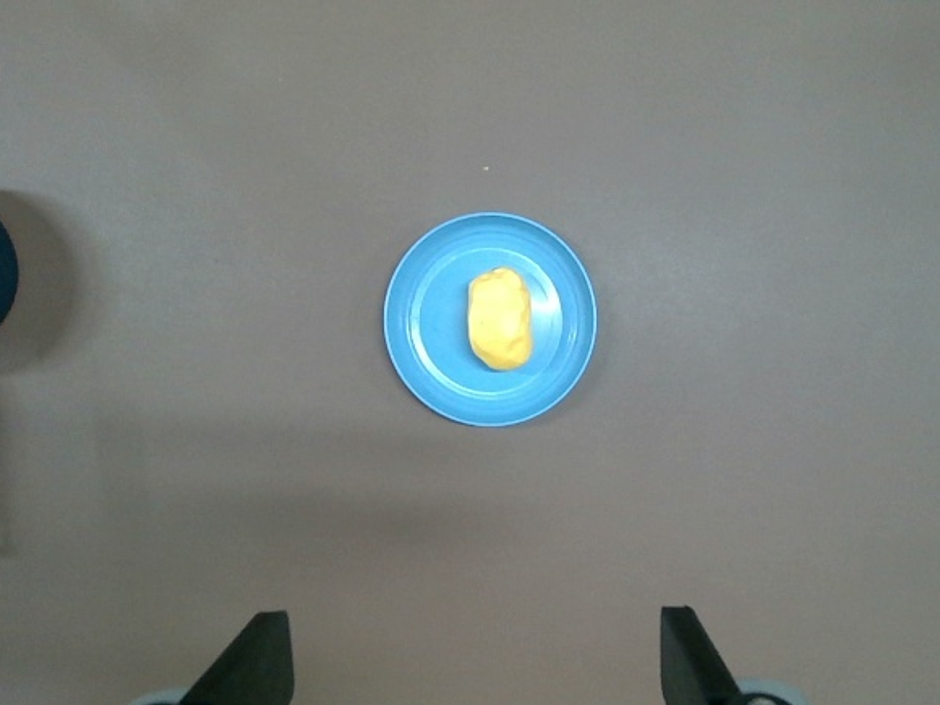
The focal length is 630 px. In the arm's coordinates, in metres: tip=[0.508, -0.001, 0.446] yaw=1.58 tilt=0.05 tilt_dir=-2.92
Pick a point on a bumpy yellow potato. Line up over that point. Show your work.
Bumpy yellow potato: at (498, 300)
Where the gripper would land: (507, 424)
Error right in the image ≈ -0.006 m
Error up in the image ≈ 0.113 m
Image right, in the arm's axes = (cos(yaw), sin(yaw)) = (cos(1.58), sin(1.58)) = (-0.009, 1.000)
Image up, in the arm's axes = (-sin(yaw), cos(yaw)) = (-1.000, -0.009)
Move = error right × image right + error up × image up = -0.006 × (-0.009, 1.000) + 0.113 × (-1.000, -0.009) = (-0.113, -0.007) m
Target = tip + move = (0.508, -0.001) + (-0.113, -0.007) = (0.395, -0.008) m
Distance to move = √((-0.113)² + (-0.007)²) = 0.113 m
Lined up before the move (within 0.02 m)? 0.113 ≥ 0.02, so no
